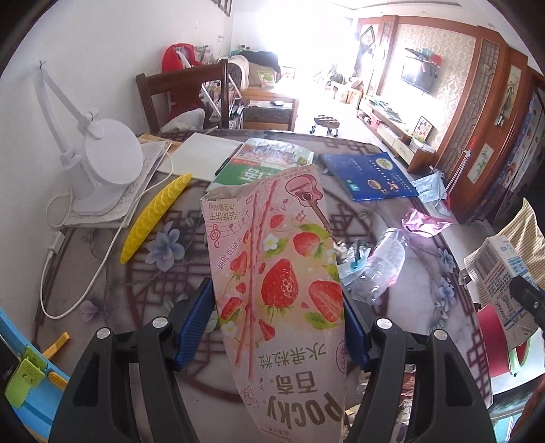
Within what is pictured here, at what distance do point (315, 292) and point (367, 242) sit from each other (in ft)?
1.015

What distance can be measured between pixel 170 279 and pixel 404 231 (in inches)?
17.90

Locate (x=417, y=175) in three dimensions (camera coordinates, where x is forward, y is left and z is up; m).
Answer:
(2.164, -1.860, 0.700)

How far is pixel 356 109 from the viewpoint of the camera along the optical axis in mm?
3534

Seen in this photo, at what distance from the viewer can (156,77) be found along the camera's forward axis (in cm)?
51.9

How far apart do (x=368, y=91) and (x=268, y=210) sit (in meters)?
4.607

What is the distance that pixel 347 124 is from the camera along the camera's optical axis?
289.2cm

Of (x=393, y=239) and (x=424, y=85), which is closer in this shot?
(x=393, y=239)

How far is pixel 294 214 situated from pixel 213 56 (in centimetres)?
173.4

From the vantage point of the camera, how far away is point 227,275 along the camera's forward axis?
0.110m

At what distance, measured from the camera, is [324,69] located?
3774 millimetres

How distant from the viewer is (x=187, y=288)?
268 millimetres

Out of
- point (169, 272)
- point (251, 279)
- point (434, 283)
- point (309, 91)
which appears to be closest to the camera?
point (251, 279)

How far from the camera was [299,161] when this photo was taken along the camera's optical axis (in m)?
0.486

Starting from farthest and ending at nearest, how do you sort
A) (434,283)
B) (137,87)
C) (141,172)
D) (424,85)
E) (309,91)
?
(309,91), (424,85), (137,87), (141,172), (434,283)

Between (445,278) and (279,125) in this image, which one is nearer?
(445,278)

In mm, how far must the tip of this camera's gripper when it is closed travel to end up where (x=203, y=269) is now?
191

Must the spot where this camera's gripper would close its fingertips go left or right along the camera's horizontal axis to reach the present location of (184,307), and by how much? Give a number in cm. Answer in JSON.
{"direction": "left", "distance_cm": 4.1}

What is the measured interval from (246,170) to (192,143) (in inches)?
7.91

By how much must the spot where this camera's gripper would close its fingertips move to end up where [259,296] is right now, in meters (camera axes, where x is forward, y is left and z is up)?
(-0.035, 0.006, 0.003)

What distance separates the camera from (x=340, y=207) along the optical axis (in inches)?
16.13

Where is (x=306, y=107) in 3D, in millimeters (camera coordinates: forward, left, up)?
(3119, -567, 2081)

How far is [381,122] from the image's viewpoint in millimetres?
2587

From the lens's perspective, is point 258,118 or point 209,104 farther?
point 258,118

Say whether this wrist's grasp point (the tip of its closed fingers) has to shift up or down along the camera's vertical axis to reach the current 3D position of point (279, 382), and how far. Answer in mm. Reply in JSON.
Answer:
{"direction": "down", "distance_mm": 34}

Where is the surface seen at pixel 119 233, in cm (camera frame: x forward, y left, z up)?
(30.6, 27.8, -0.7)

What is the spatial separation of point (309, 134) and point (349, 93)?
429.0 centimetres
